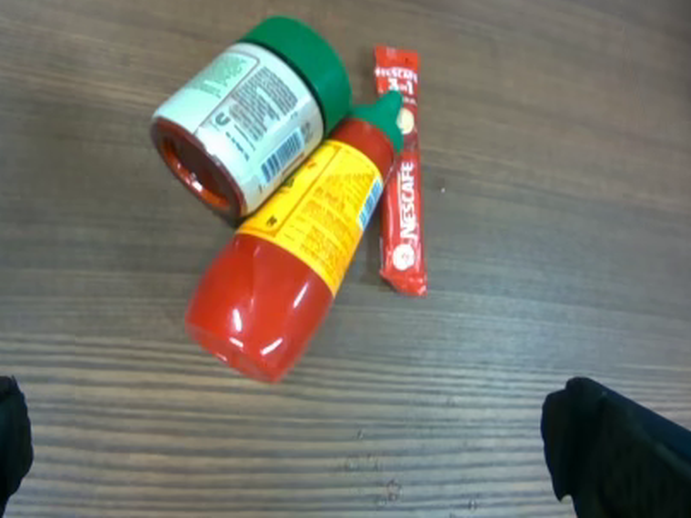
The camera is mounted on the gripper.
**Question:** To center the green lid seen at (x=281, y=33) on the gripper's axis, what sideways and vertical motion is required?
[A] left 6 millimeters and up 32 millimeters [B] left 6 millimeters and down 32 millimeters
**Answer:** A

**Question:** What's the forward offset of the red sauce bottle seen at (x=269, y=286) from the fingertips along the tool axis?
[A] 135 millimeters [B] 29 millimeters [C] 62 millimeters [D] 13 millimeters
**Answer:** A

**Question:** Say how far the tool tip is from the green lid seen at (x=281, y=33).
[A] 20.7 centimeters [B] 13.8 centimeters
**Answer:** A

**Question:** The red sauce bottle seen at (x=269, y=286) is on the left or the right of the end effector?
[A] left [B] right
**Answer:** A

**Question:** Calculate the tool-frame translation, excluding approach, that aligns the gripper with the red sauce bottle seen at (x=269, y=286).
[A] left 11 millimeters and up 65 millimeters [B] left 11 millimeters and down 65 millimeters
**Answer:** B

